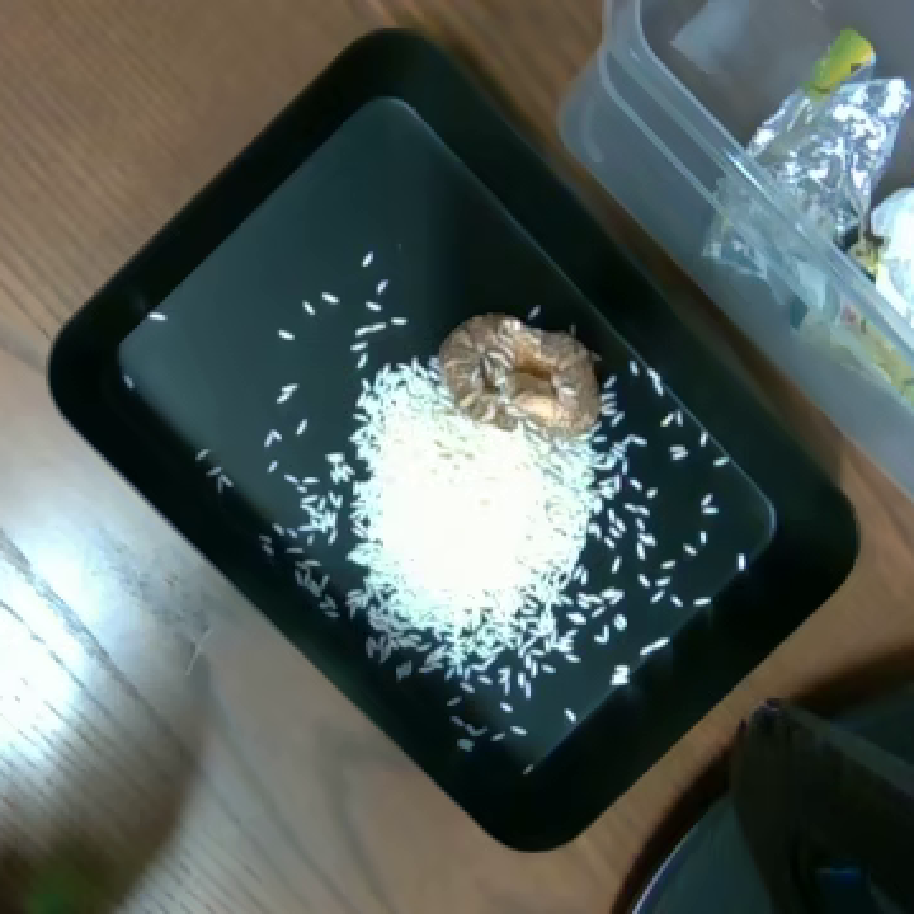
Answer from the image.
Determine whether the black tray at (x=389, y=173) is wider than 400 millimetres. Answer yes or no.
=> No.
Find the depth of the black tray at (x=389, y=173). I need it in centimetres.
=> ~32.5 centimetres.
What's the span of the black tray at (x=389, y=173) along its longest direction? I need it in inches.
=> ~11.0 inches.
